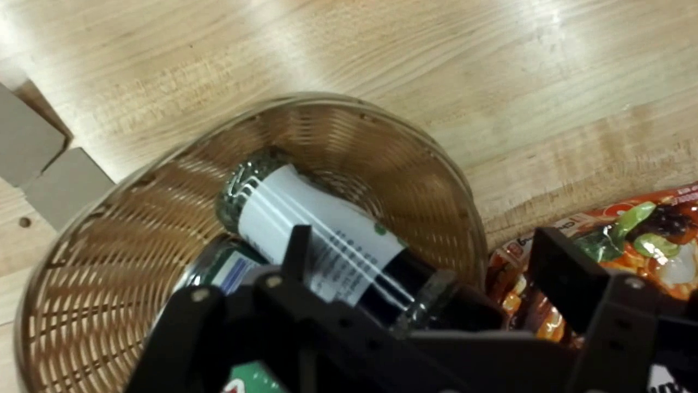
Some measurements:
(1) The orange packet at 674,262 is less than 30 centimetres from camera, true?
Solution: yes
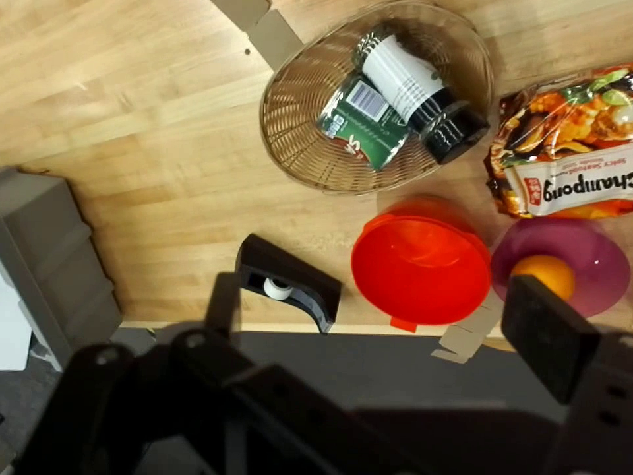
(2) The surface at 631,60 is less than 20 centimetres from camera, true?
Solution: no
